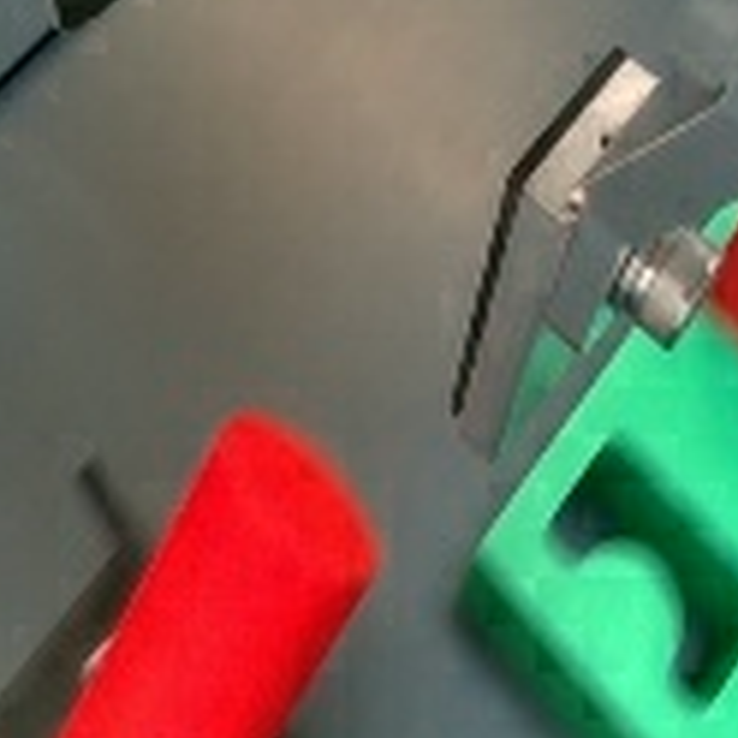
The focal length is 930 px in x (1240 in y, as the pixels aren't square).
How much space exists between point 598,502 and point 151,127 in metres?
0.22

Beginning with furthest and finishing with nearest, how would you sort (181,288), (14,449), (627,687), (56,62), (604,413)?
1. (56,62)
2. (181,288)
3. (14,449)
4. (604,413)
5. (627,687)

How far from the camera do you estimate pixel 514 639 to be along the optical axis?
333 millimetres

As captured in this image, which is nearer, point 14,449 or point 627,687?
point 627,687

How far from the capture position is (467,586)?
34.3 cm

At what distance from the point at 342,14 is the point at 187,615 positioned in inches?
10.57

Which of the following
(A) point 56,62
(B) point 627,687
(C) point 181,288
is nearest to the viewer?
(B) point 627,687

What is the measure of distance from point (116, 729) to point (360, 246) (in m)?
0.20

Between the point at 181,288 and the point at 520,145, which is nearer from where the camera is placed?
the point at 181,288

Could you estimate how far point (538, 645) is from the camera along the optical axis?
0.32 m

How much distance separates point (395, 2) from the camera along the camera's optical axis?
17.35 inches

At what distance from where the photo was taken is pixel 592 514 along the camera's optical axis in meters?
0.37

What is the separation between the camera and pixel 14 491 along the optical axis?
0.36 meters

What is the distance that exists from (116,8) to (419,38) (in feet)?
0.47

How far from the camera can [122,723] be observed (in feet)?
0.79

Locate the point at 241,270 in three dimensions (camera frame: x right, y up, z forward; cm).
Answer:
(-5.5, 3.2, 39.4)

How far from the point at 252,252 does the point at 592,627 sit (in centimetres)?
17.9

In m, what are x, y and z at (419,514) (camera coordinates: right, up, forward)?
(0.018, -0.042, 0.367)

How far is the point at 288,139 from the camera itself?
415 mm

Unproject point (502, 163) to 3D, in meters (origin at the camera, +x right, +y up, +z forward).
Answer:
(0.057, 0.068, 0.417)

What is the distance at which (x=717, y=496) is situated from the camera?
0.32m

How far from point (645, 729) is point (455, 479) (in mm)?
102
